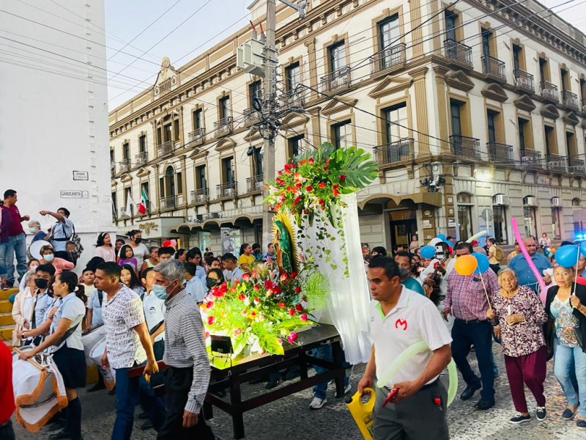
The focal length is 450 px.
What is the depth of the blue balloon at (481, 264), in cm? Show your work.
Endpoints: (479, 252), (479, 274)
Physical size ≈ 26.6 cm
Size in the image = 274 - 252 = 22 px
Depth = focal length × physical size / size in the image = 450 × 26.6 / 22 = 544.1 cm
